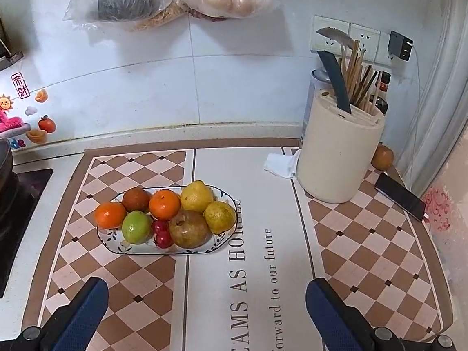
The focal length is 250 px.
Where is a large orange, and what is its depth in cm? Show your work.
Position in the image: (166, 203)
Edge pixels: (154, 216), (174, 193)
Span in pixels = sqrt((174 - 154)^2 + (216 - 193)^2) = 30 px
Real span ≈ 5.9 cm
Depth = focal length * real span / span in pixels = 250 * 5.9 / 30 = 49.2 cm
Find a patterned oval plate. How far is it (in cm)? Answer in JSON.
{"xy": [111, 238], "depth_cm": 46.4}
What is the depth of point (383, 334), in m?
0.065
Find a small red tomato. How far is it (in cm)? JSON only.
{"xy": [163, 238], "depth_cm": 43.8}
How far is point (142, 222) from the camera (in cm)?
44.1
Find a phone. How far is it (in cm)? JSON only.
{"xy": [388, 187], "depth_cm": 50.4}
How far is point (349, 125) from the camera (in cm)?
35.4
